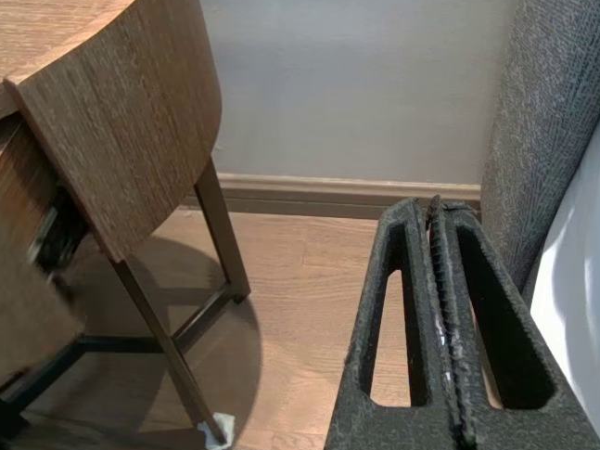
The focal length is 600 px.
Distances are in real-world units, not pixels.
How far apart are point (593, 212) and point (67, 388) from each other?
2.334ft

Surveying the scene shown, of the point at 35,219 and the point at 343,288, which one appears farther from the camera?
the point at 343,288

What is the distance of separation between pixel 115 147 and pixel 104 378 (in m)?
0.549

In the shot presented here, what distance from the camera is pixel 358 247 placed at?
919mm

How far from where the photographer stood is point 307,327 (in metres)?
0.836

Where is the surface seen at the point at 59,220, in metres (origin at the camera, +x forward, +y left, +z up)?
(0.364, 0.140, 0.003)

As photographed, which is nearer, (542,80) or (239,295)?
(542,80)

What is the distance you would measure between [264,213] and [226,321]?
0.202 meters

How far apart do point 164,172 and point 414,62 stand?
0.408 meters

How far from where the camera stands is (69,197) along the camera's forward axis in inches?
14.27

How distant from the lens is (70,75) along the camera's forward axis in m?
0.313

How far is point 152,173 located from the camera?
1.293 feet

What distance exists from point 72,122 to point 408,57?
0.472 m

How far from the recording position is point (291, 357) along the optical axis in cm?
80.8

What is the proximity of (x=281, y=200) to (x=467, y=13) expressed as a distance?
0.421m

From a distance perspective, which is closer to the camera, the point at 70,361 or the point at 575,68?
the point at 575,68

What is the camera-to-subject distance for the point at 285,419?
751mm

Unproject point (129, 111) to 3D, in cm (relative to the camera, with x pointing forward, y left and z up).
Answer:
(35.5, 9.7, 6.5)

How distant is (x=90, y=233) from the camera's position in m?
0.387

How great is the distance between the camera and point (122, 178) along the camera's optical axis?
37.6 centimetres

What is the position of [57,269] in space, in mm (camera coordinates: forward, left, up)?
(374, 145, -27)
